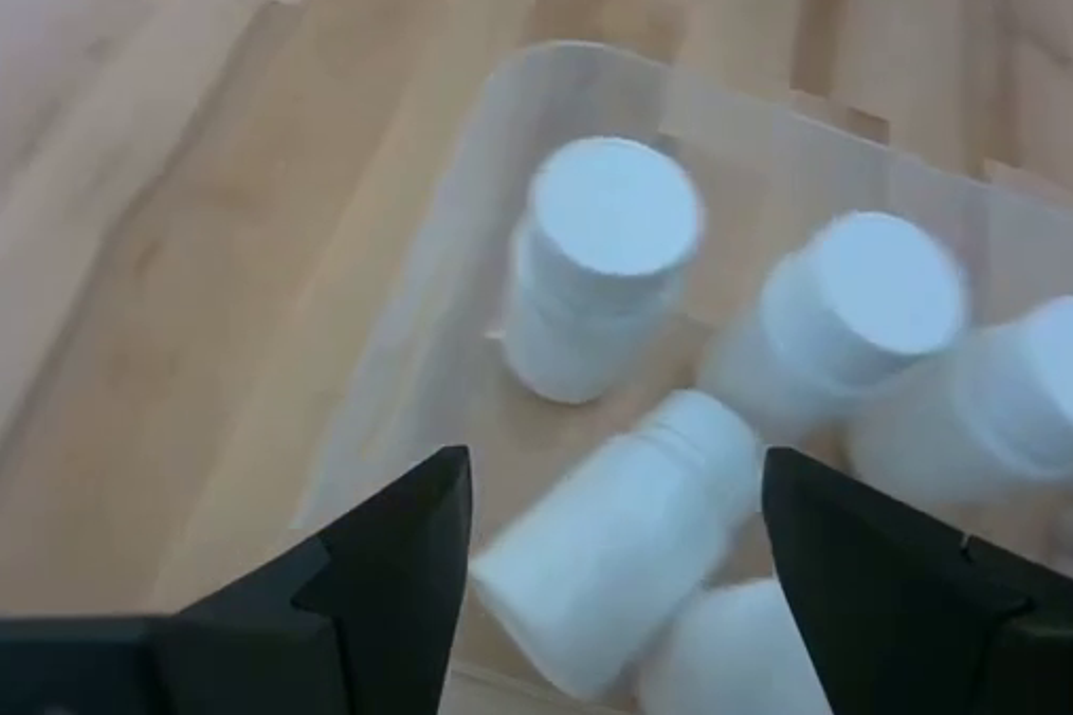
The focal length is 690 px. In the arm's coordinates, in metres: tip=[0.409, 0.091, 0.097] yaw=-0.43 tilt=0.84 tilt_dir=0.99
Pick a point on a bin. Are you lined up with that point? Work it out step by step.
Bin: pixel (424, 333)
Spot straight below the gripper: (571, 539)
Gap right in the image ≈ -0.038 m
Gap up in the image ≈ 0.068 m
Image right, in the arm's axes = (cos(yaw), sin(yaw)) = (cos(-0.43), sin(-0.43)) = (0.909, -0.417)
Image up, in the arm's axes = (-sin(yaw), cos(yaw)) = (0.417, 0.909)
Move = gap right × image right + gap up × image up = -0.038 × (0.909, -0.417) + 0.068 × (0.417, 0.909) = (-0.006, 0.078) m
New position = tip + move = (0.409, 0.091) + (-0.006, 0.078) = (0.403, 0.169) m
Length of the move = √((-0.006)² + 0.078²) = 0.078 m
Lined up (within 0.02 m)? 0.078 ≥ 0.02, so no
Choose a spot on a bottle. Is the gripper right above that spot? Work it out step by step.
Bottle: pixel (604, 553)
Spot straight below the gripper: (571, 539)
Gap right in the image ≈ 0.008 m
Gap up in the image ≈ -0.003 m
Image right, in the arm's axes = (cos(yaw), sin(yaw)) = (cos(-0.43), sin(-0.43)) = (0.909, -0.417)
Image up, in the arm's axes = (-sin(yaw), cos(yaw)) = (0.417, 0.909)
Move = gap right × image right + gap up × image up = 0.008 × (0.909, -0.417) + (-0.003) × (0.417, 0.909) = (0.006, -0.006) m
New position = tip + move = (0.409, 0.091) + (0.006, -0.006) = (0.415, 0.085) m
Length of the move = √(0.006² + (-0.006)²) = 0.008 m
Lined up (within 0.02 m)? 0.008 < 0.02, so yes
